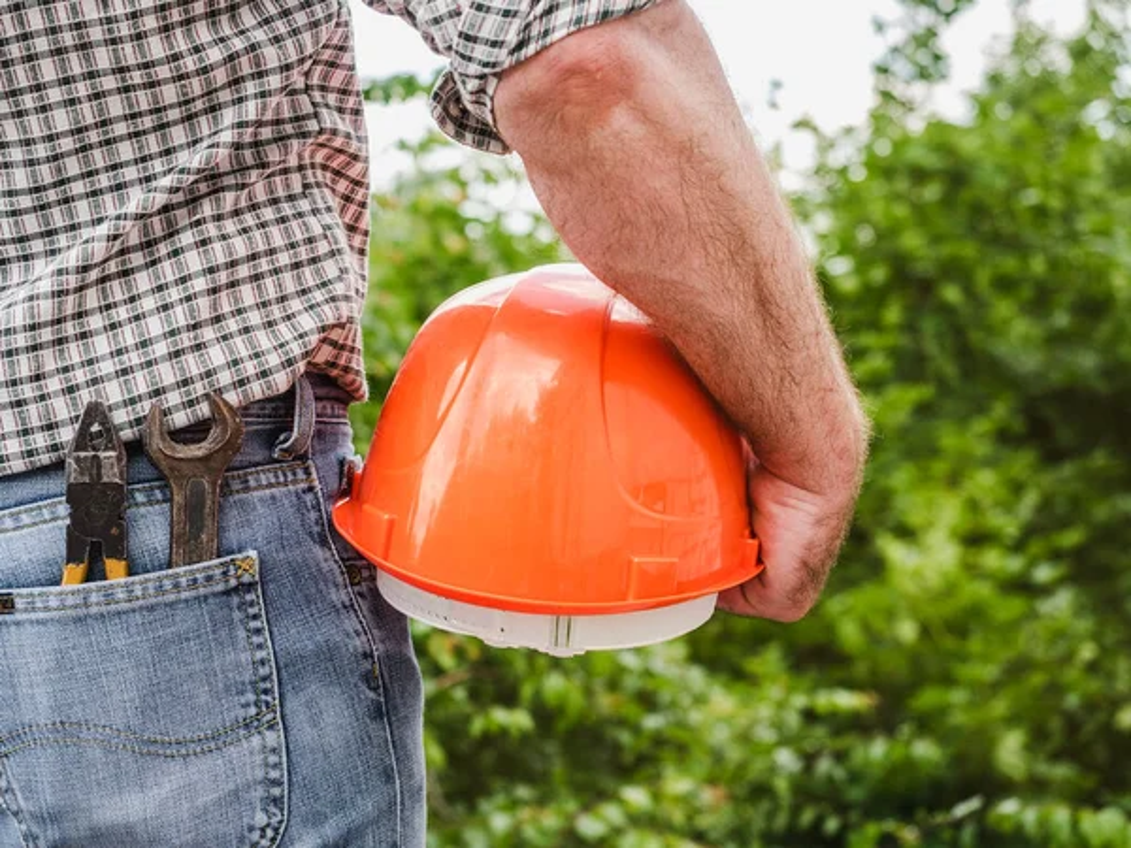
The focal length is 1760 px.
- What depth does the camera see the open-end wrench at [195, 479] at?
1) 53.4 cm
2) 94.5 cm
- 2
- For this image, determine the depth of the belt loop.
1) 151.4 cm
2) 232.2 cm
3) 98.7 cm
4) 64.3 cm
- 3
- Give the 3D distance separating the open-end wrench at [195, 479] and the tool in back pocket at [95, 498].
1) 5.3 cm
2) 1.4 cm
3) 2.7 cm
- 1
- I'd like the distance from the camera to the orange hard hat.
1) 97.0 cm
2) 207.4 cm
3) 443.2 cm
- 1
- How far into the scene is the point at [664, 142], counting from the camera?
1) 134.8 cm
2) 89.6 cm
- 2
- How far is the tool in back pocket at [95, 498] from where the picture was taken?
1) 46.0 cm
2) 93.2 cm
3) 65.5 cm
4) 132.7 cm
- 2
